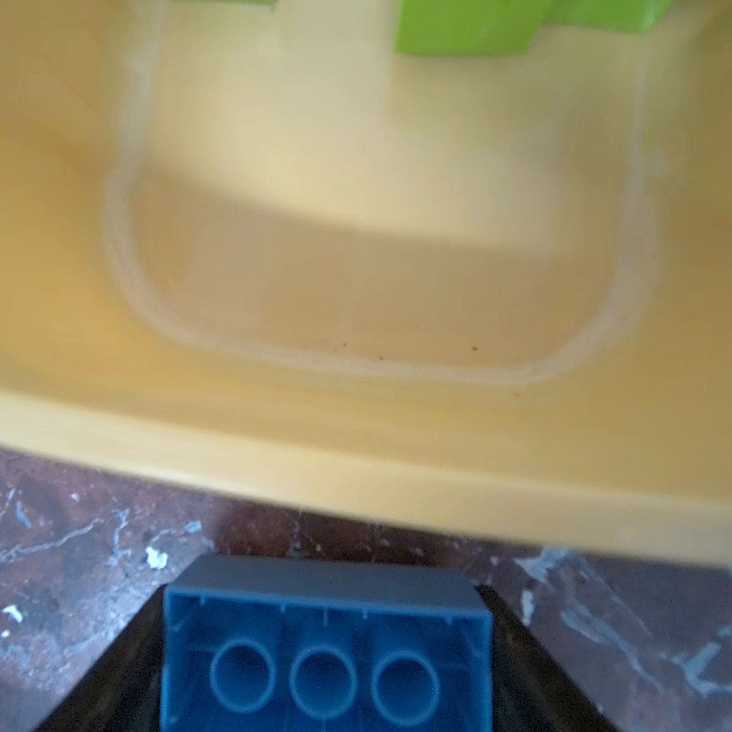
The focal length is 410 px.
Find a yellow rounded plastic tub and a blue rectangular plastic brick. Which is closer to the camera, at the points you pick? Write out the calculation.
Yellow rounded plastic tub: at (525, 298), depth ≈ 10.1 cm
Blue rectangular plastic brick: at (305, 646), depth ≈ 7.9 cm
Comparison: 7.9 < 10.1
Closer to the camera: blue rectangular plastic brick
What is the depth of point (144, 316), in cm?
10.6
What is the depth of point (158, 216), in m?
0.110
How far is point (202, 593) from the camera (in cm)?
8.3
